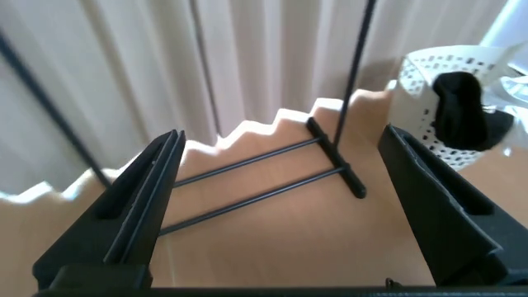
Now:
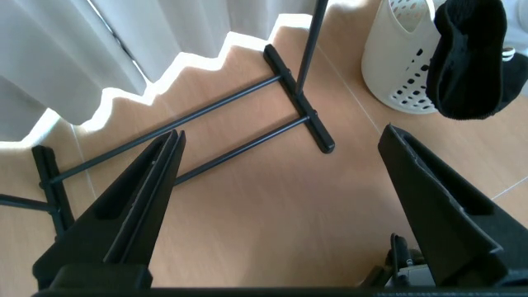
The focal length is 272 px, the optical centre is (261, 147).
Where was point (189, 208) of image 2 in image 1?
[239, 232]
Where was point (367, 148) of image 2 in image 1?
[395, 196]
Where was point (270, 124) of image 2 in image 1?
[310, 173]
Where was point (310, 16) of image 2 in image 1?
[342, 101]
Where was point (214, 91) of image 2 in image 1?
[266, 148]
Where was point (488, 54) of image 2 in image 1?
[474, 105]
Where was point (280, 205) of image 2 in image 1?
[319, 236]
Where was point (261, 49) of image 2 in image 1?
[305, 121]
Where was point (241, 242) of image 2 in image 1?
[283, 265]
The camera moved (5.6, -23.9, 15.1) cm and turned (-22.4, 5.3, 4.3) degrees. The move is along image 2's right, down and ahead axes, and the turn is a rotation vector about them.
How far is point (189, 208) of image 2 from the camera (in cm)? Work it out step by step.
In image 1: (239, 232)
Lens distortion: small
With the camera's turn undone = (239, 232) rotated by (22.4, -5.3, -4.3) degrees = (217, 126)
Shift in y = 126 - 208 = -82 px
Pixels from centre = 126 - 147 = -21 px
Depth = (focal length * move down - pixels from centre * move ahead) / shift = (272 * (-23.9) - (-21) * 15.1) / (-82) = (-6500.8 - (-317.1)) / (-82) = -6183.7 / (-82) = 75.4 cm
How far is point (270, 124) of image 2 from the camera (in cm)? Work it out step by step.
In image 1: (310, 173)
Lens distortion: small
With the camera's turn undone = (310, 173) rotated by (22.4, -5.3, -4.3) degrees = (283, 62)
Shift in y = 62 - 124 = -62 px
Pixels from centre = 62 - 147 = -85 px
Depth = (focal length * move down - pixels from centre * move ahead) / shift = (272 * (-23.9) - (-85) * 15.1) / (-62) = (-6500.8 - (-1283.5)) / (-62) = -5217.3 / (-62) = 84.2 cm
